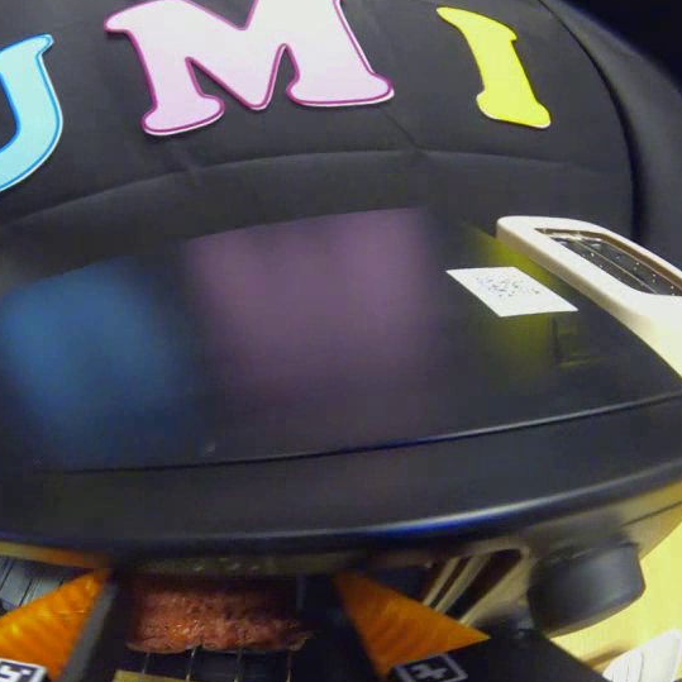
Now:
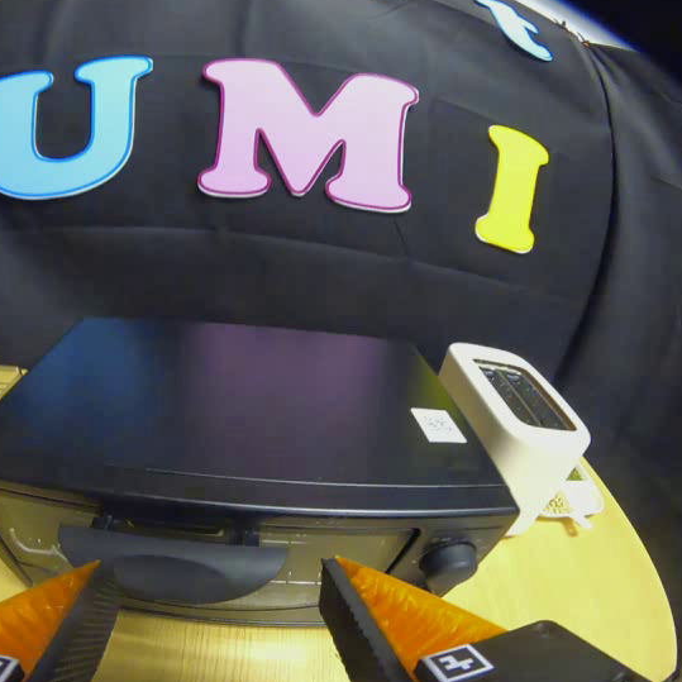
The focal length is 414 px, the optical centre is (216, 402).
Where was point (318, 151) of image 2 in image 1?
[261, 60]
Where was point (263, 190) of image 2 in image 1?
[219, 114]
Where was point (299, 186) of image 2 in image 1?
[257, 99]
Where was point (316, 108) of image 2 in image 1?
[239, 22]
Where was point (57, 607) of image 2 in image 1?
on the gripper
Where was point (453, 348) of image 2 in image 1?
[505, 222]
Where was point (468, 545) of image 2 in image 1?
[626, 550]
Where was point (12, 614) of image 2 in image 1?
on the gripper
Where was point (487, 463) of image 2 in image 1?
[629, 339]
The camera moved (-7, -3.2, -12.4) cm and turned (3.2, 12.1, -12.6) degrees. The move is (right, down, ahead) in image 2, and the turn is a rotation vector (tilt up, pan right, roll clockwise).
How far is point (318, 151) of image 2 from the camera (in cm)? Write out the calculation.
Same point in image 1: (261, 60)
Lens distortion: too large to triangulate
Estimated depth ~ 53.6 cm
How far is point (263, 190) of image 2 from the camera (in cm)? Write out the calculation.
Same point in image 1: (219, 114)
Lens distortion: too large to triangulate
Estimated depth ~ 58.7 cm
